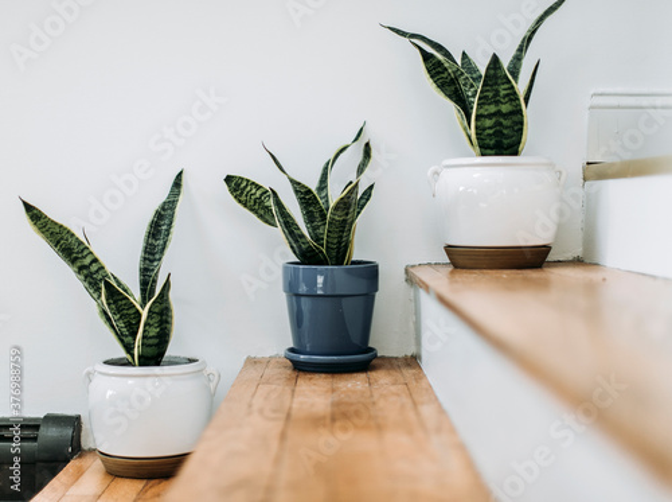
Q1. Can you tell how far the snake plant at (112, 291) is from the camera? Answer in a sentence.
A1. Its depth is about 178 cm.

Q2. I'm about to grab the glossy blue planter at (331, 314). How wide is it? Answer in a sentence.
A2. I'd estimate 17 cm.

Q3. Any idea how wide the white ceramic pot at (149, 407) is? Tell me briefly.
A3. Best guess: 20 cm.

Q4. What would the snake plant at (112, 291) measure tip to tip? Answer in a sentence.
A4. That's around 35 cm.

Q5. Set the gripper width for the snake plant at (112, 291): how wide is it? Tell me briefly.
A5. Looks like 23 cm.

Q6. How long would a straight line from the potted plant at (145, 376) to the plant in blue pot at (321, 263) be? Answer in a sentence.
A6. The distance is about 35 cm.

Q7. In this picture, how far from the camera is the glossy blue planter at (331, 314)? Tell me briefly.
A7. 178 cm, roughly.

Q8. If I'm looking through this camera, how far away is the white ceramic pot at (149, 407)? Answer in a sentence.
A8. It's about 179 cm away.

